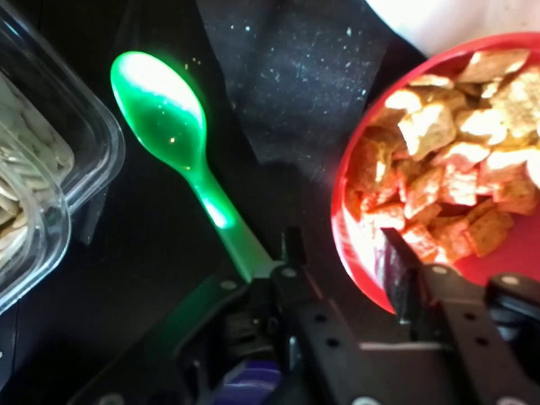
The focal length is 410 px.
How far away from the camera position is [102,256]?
0.224 m

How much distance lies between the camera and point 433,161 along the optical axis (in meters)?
0.176

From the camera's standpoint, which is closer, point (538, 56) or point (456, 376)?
point (456, 376)

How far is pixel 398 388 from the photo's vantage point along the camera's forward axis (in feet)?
0.265

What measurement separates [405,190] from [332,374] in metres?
0.122

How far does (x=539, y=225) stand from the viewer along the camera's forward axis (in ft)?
0.622

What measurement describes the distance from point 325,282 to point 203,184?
0.296ft

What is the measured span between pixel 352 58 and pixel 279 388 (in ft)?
0.469

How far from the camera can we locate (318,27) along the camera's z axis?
6.91 inches

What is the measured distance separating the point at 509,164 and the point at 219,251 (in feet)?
0.471

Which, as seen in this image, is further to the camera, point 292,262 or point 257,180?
point 257,180

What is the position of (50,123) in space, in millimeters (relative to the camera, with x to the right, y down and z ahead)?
(-101, -36, 191)

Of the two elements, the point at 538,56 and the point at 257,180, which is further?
the point at 257,180

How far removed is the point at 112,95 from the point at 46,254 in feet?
0.264

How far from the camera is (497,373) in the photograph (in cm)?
7.7

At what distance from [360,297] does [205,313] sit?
0.150 meters

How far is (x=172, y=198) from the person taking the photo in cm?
21.0

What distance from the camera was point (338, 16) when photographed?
173 mm

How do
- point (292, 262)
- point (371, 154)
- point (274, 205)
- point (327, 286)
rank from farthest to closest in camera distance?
point (327, 286)
point (274, 205)
point (371, 154)
point (292, 262)

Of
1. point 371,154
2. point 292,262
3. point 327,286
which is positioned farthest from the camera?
point 327,286

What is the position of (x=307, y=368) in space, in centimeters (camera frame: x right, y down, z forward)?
(0.8, 3.5, 8.5)

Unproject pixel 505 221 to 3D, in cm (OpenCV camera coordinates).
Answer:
(11.2, 0.9, 19.7)

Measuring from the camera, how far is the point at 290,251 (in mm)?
147
